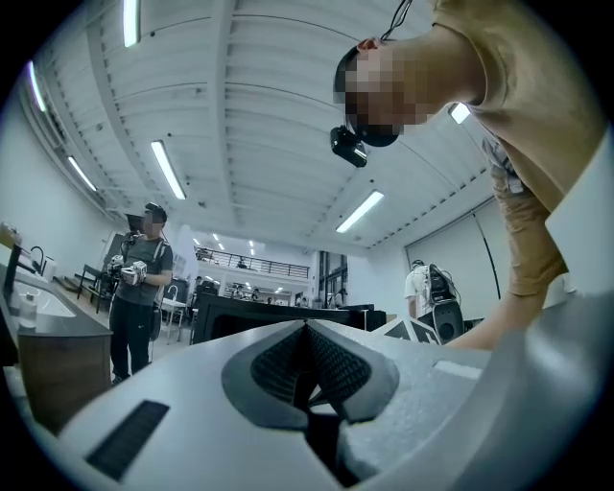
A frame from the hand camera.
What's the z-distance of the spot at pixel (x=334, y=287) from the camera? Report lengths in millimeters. roughly 5434 millimeters
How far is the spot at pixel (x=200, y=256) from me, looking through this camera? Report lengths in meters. roughly 5.060 meters
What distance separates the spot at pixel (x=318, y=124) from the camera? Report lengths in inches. roughly 59.0 inches
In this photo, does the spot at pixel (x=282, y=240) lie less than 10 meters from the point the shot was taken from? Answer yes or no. yes
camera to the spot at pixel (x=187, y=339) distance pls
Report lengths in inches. roughly 95.4 inches
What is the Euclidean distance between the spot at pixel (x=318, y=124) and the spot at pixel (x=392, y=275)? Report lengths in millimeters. roughly 3900 millimeters
